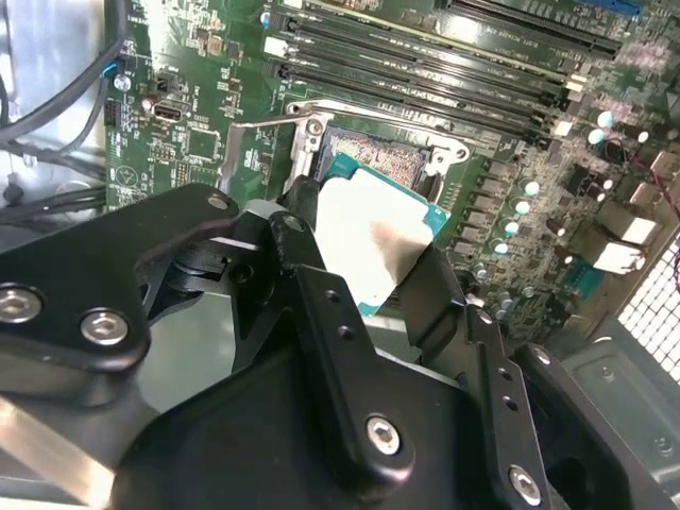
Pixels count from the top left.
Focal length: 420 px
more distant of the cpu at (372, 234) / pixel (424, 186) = pixel (424, 186)
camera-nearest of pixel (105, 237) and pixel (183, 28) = pixel (105, 237)
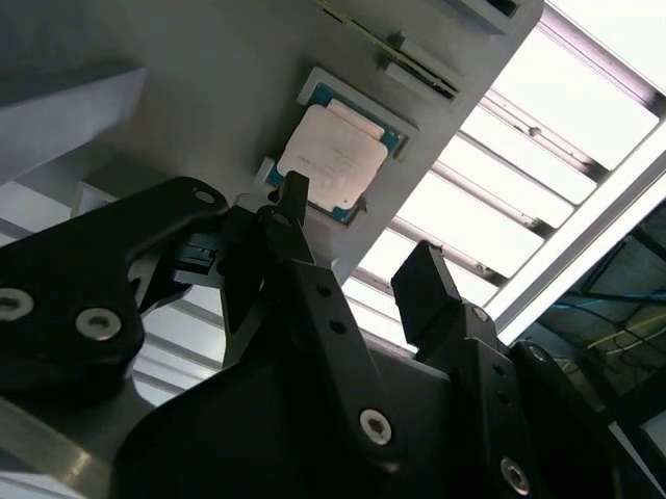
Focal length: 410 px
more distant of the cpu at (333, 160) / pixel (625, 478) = the cpu at (333, 160)
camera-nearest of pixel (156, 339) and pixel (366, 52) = pixel (366, 52)
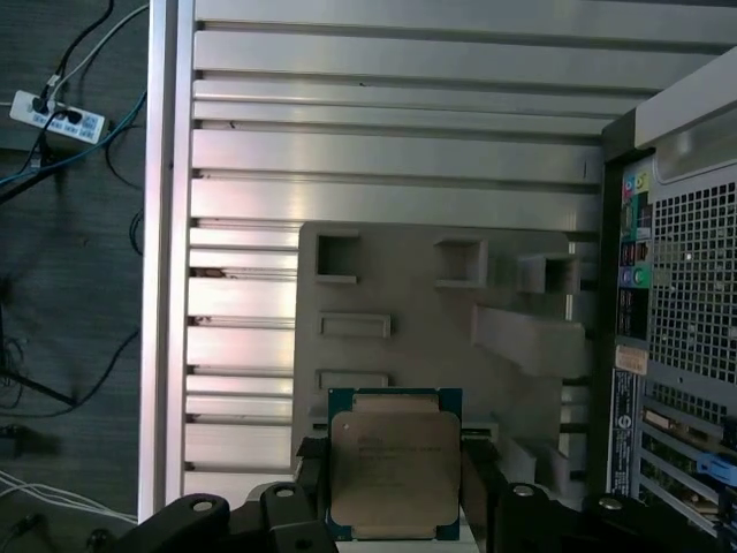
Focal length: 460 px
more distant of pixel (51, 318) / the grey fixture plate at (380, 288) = pixel (51, 318)
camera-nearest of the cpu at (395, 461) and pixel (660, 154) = the cpu at (395, 461)
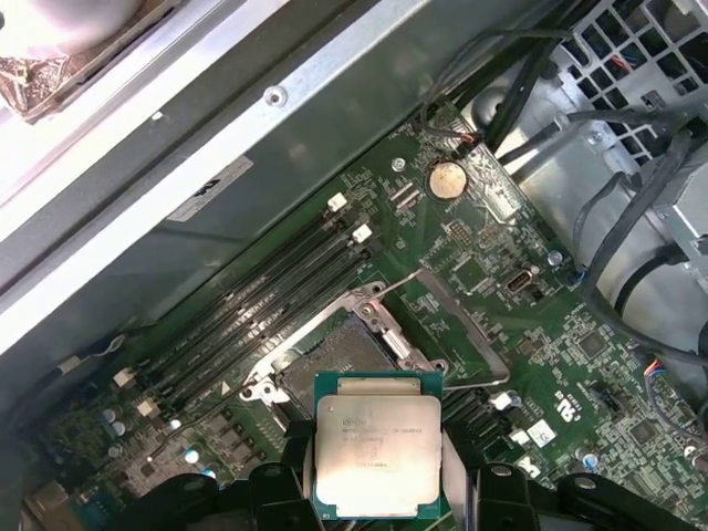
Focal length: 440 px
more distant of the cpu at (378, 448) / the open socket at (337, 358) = the open socket
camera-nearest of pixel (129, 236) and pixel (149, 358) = pixel (129, 236)
